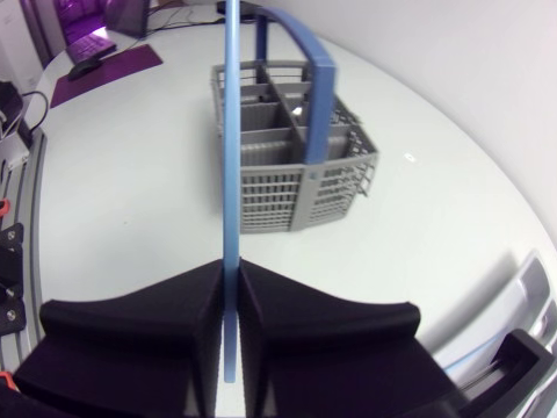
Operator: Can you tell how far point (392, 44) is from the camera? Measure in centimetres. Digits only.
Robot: 58.2
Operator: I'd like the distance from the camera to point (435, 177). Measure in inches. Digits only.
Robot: 16.1
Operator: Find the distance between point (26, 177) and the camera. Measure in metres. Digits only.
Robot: 0.285
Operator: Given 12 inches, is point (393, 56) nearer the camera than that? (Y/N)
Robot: N
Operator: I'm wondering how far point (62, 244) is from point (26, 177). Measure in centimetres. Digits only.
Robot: 15.8
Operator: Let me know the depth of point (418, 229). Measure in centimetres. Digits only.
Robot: 34.2
